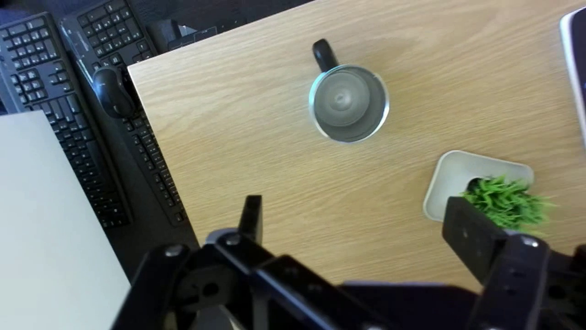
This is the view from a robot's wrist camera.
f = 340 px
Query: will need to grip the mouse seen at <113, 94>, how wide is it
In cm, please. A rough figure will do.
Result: 5 cm
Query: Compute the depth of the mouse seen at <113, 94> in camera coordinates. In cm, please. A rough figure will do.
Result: 61 cm
